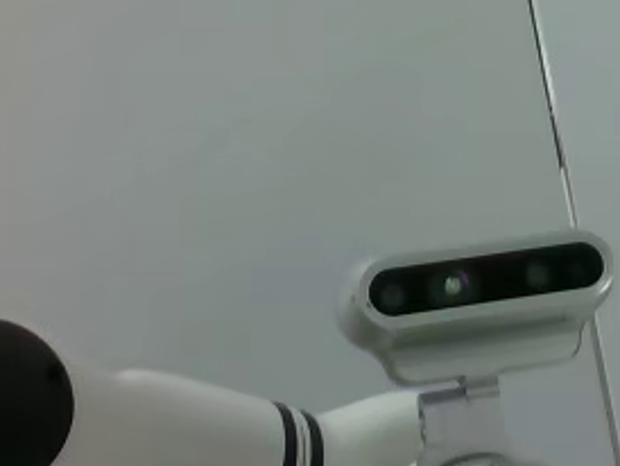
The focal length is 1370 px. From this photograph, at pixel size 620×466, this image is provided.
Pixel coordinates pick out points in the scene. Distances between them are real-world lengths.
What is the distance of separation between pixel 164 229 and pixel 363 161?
11.1cm

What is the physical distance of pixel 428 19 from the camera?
0.745 metres

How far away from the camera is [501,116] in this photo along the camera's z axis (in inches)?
29.18

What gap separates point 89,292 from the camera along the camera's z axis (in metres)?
0.741

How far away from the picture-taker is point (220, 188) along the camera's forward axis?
0.744m

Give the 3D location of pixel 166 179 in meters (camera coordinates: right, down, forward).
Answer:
(-0.076, -0.028, 0.745)

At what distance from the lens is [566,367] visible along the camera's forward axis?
739mm

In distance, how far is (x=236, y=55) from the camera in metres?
0.748

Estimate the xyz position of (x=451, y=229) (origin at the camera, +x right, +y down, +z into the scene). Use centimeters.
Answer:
(7.6, -0.2, 74.1)

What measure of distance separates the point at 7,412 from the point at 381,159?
0.339 meters

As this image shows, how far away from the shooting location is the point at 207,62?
749 millimetres

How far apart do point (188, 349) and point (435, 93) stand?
0.190 m

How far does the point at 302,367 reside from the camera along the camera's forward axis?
73.8cm

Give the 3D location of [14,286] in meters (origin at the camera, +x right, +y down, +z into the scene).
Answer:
(-0.152, 0.028, 0.742)

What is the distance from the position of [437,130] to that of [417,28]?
0.187 feet

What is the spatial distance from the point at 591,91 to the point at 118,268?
0.891ft

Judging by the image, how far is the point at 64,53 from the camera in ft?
2.468

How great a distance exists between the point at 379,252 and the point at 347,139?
0.064 meters
